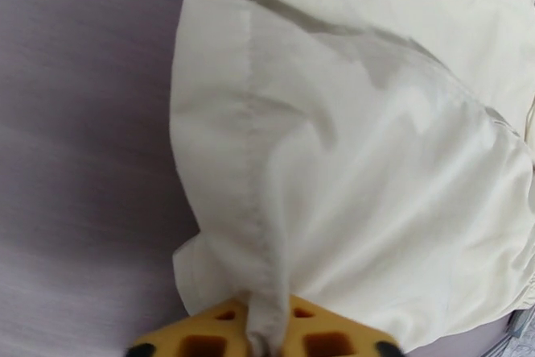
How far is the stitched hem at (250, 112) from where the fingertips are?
65 millimeters.
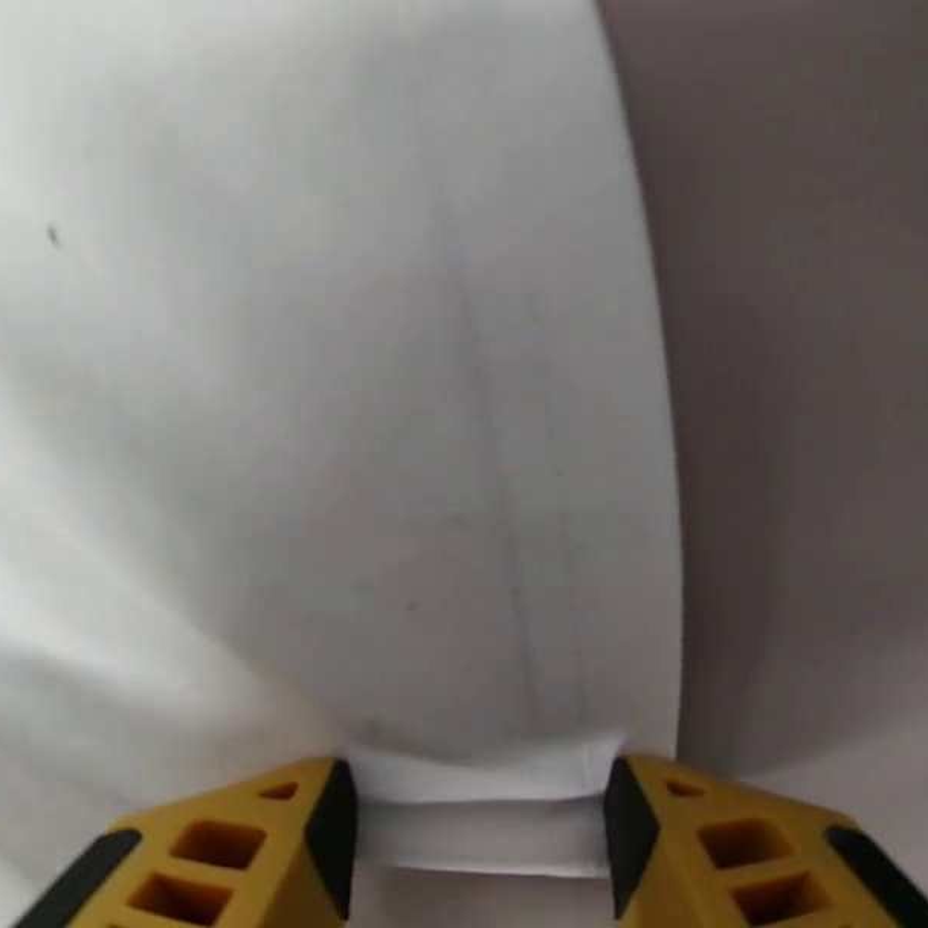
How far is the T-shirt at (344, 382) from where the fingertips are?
65 millimeters.
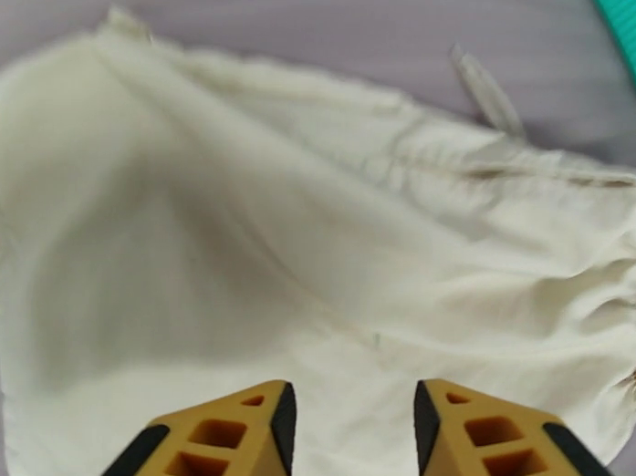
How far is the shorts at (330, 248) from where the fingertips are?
92 millimeters.
